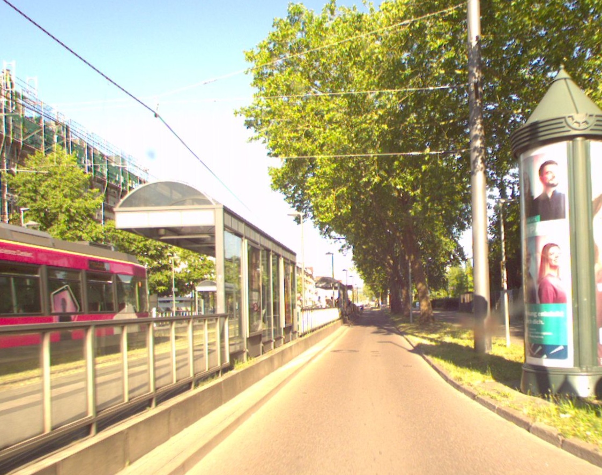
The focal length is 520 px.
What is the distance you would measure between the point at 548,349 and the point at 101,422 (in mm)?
6406

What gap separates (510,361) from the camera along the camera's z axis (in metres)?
11.8

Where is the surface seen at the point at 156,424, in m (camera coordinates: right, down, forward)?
(-1.47, 1.91, 5.37)

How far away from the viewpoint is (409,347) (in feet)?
61.9

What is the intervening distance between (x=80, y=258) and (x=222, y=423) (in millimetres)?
10715

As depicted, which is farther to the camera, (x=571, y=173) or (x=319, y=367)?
(x=319, y=367)

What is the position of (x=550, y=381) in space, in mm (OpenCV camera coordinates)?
(3897, 2193, 7495)

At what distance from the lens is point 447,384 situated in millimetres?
9872

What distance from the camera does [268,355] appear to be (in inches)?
437

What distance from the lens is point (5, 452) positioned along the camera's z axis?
133 inches

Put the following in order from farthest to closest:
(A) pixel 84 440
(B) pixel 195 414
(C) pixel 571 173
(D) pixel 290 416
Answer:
(C) pixel 571 173 > (D) pixel 290 416 > (B) pixel 195 414 > (A) pixel 84 440

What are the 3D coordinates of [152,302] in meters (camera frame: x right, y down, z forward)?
(-5.55, 2.53, 20.56)

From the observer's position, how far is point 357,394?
884 centimetres

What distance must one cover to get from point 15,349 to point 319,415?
8508 millimetres

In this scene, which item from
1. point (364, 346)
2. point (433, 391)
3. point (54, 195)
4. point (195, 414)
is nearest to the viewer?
point (195, 414)

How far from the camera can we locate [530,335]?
8.04 m

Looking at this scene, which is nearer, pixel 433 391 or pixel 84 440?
pixel 84 440

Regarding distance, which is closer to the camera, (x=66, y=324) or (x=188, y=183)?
(x=66, y=324)

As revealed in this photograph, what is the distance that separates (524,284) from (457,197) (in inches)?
1175

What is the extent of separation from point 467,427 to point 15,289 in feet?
35.3

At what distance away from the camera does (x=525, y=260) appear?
8300mm

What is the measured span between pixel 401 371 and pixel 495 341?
616 centimetres

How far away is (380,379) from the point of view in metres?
10.6
